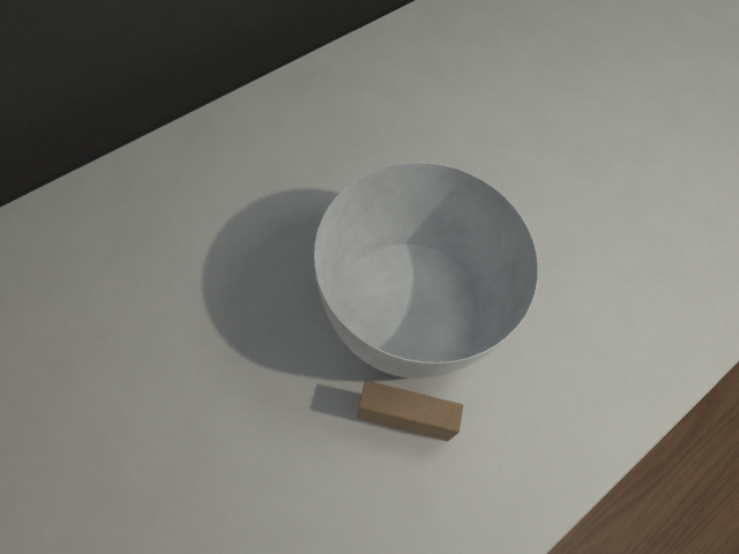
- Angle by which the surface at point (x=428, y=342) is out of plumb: 90°
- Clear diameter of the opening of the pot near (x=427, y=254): 225 mm
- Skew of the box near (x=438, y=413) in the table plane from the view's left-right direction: 13°
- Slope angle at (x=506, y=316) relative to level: 80°
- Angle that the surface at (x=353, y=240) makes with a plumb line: 14°
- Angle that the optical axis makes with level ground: 64°
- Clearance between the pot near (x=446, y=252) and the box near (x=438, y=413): 13 mm
